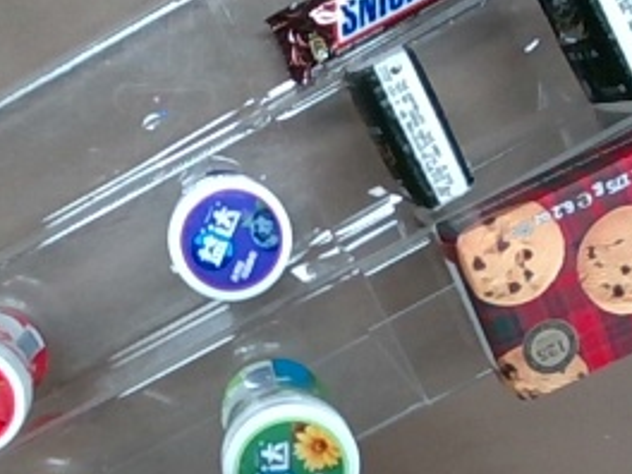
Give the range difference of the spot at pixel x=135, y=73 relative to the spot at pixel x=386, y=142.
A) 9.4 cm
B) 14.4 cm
A) 9.4 cm
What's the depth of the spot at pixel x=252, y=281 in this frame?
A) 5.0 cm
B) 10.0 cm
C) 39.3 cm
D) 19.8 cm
C) 39.3 cm
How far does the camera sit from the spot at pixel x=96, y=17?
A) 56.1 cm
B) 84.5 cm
A) 56.1 cm
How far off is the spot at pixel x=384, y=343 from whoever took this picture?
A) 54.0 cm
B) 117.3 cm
A) 54.0 cm
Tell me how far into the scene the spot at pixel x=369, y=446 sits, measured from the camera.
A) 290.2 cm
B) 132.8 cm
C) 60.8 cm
C) 60.8 cm
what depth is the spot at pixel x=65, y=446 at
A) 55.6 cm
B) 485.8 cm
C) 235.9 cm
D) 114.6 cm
A) 55.6 cm
